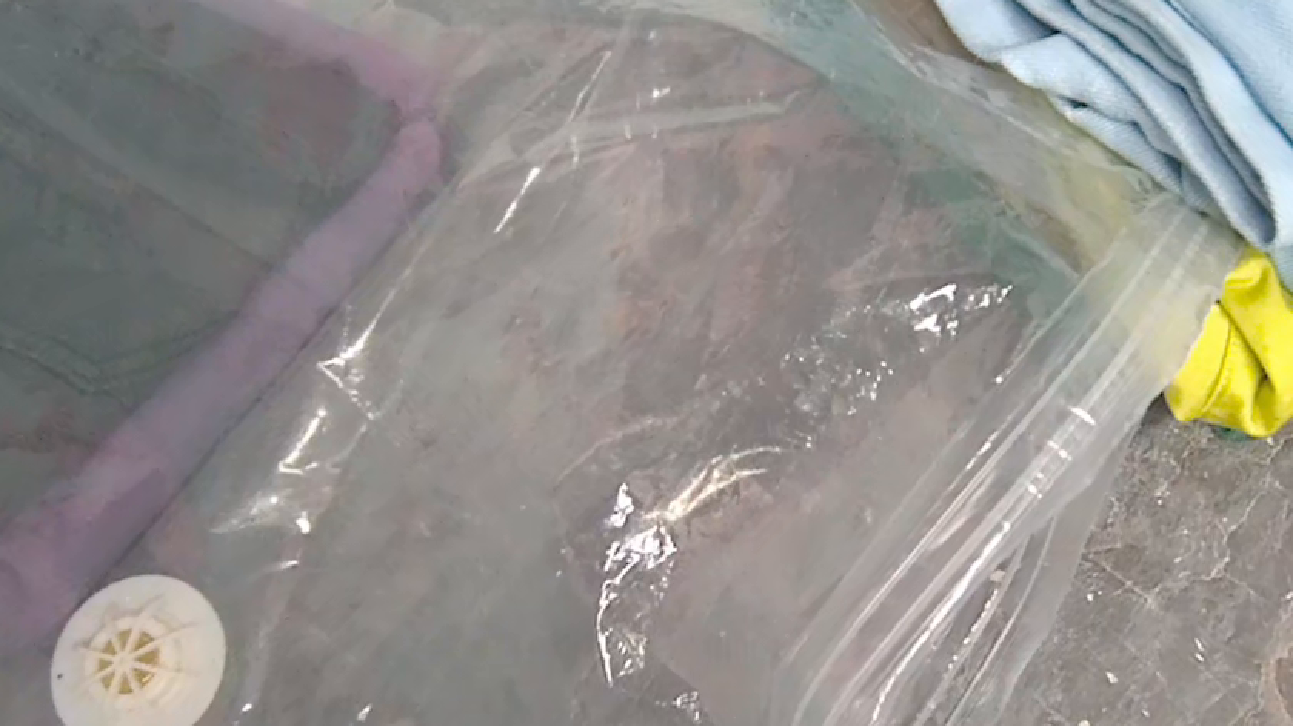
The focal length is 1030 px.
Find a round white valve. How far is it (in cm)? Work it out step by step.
Position in the image: (136, 663)
Endpoints: (64, 629), (212, 703)
Size in the image = √((212 - 64)² + (703 - 629)²) = 165 px
True size ≈ 5.9 cm
Depth = focal length × true size / size in the image = 1030 × 5.9 / 165 = 36.8 cm
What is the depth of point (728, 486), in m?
0.369
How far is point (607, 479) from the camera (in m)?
0.372
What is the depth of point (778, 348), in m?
0.391
